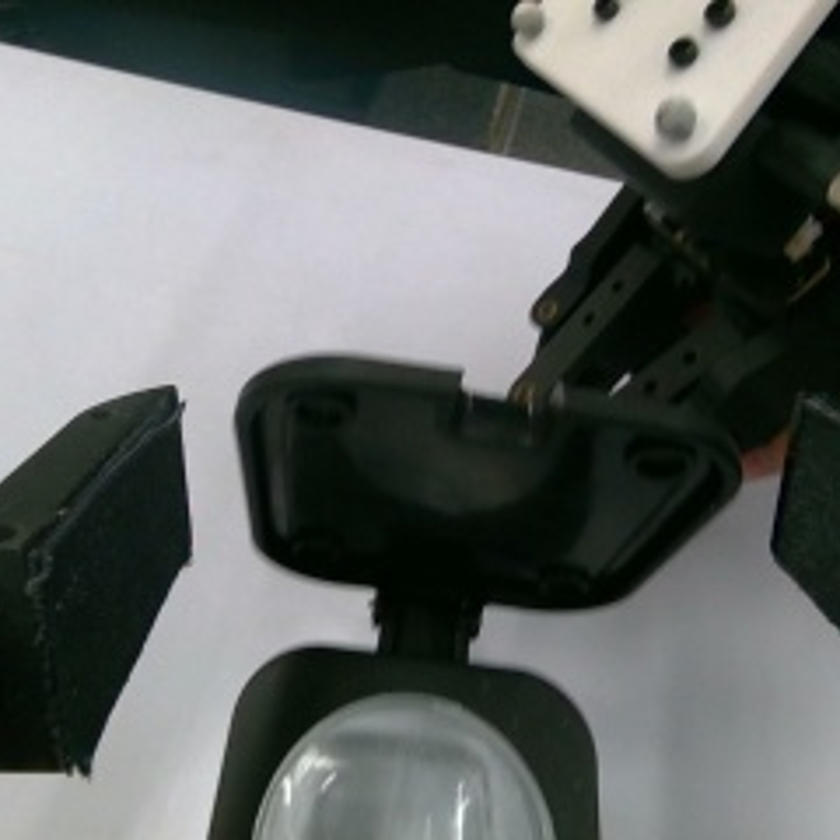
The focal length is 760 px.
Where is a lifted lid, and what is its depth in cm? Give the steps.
Pixel: (477, 474)
Edges: (243, 455), (700, 523)
Size in pixels = √((700 − 243)² + (523 − 455)²) = 462 px
True size ≈ 6.8 cm
Distance = focal length × true size / size in pixels = 760 × 6.8 / 462 = 11.2 cm
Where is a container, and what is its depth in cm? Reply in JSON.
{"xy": [400, 771], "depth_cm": 14.5}
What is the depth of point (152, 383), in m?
0.278
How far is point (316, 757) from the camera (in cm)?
14.5
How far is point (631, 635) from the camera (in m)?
0.246
